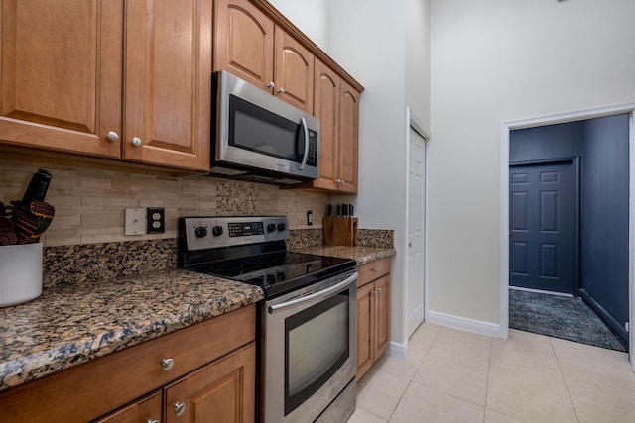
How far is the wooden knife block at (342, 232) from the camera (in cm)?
236.7
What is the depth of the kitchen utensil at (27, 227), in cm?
81.6
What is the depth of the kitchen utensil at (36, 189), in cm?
87.5
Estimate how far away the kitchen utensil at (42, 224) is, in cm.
85.5
